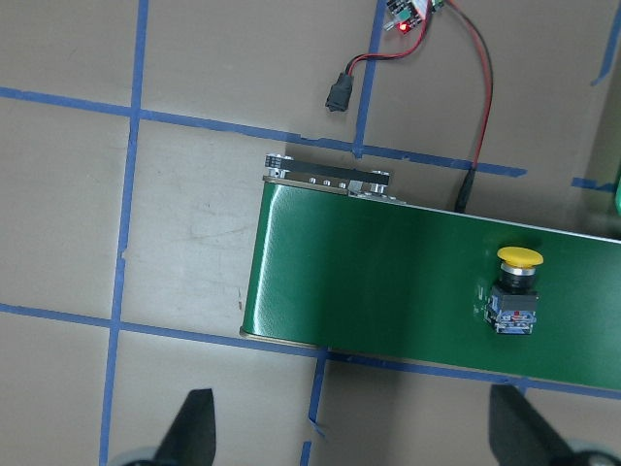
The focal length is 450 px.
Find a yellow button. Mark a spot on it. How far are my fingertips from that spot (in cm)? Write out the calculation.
Where the fingertips would meet: at (348, 396), depth ≈ 16.0 cm
Yellow button: at (520, 257), depth ≈ 41.7 cm
Forward = object depth − fingertip depth = 41.7 − 16.0 = 25.7 cm
Right of the fingertips ≈ 18.0 cm
Down from the fingertips ≈ -3.6 cm
Distance = √(forward² + right² + down²) = √(25.7² + 18.0² + (-3.6)²) = 31.6 cm
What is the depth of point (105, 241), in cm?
49.8
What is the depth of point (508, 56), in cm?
46.8
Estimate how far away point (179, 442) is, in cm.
11.3
